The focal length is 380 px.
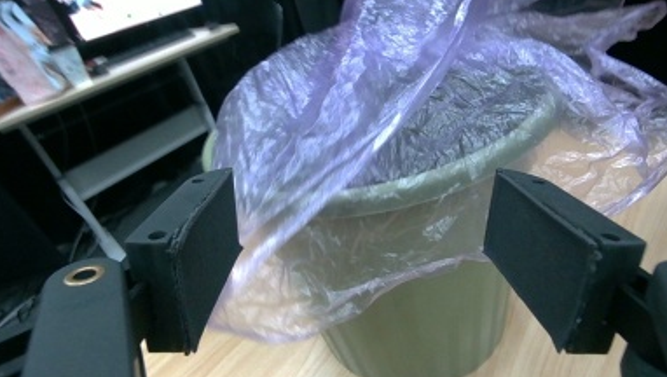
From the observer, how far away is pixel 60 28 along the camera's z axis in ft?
5.075

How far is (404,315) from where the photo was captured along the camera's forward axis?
0.751 ft

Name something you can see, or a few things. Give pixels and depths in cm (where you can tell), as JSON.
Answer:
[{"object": "bin", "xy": [425, 337], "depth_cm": 24.2}, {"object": "hanging bag", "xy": [355, 93]}, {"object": "lit monitor", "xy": [126, 2], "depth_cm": 170.4}]

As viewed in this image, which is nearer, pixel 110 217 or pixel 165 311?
pixel 165 311

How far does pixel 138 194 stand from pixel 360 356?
83.30 inches

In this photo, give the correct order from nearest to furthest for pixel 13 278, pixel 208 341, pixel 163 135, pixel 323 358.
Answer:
pixel 323 358 → pixel 208 341 → pixel 13 278 → pixel 163 135

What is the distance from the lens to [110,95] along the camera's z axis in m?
1.840

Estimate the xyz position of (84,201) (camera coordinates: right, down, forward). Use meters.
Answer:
(-1.219, 0.064, 1.839)

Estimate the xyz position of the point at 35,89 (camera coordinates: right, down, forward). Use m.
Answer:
(-0.973, -0.323, 1.224)

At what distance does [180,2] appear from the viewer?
188.3 cm

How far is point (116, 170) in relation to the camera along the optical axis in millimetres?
1803

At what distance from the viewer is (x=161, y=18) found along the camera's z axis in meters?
1.835

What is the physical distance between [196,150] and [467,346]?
2258 mm

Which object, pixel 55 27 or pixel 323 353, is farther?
pixel 55 27

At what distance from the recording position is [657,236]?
33.9 centimetres

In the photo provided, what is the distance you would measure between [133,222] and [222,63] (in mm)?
1050

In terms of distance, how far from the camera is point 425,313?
8.99 inches

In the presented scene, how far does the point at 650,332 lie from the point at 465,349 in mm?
220
